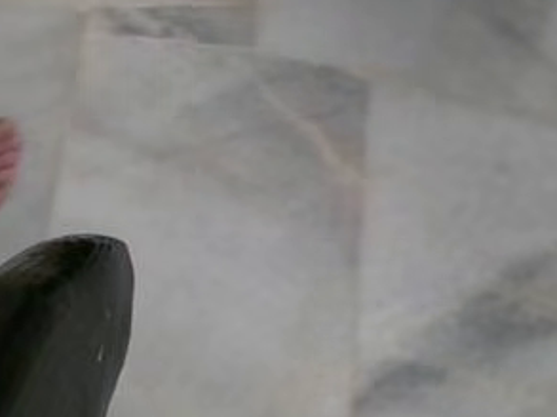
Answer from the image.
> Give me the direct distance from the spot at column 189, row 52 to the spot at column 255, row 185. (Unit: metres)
0.174
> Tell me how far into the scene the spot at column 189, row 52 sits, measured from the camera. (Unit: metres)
0.844
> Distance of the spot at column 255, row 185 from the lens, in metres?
0.787
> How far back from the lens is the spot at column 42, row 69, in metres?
0.869
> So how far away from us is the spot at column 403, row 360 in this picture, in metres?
0.713
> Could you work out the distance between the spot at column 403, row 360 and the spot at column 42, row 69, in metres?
0.507
